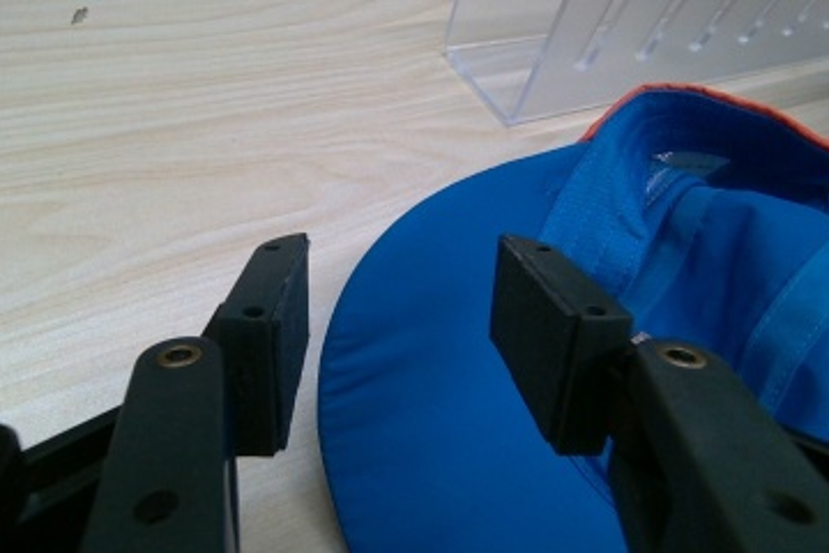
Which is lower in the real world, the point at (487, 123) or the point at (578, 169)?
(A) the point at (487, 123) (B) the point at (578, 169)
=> (A)
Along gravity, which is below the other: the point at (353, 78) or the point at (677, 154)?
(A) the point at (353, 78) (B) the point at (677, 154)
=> (A)
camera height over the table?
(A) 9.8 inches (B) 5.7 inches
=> (B)
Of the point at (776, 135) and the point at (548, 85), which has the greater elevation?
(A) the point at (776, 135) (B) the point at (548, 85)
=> (A)
